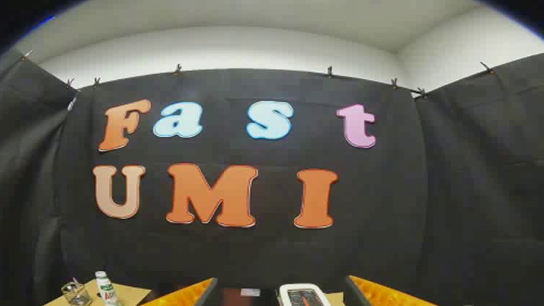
[INFO] distance camera to the small white bottle seen at (108,290): 493 mm
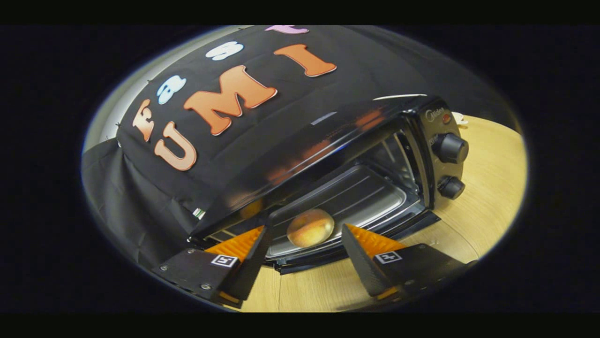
[INFO] distance camera to the metal tray seen at (356,195): 229 mm
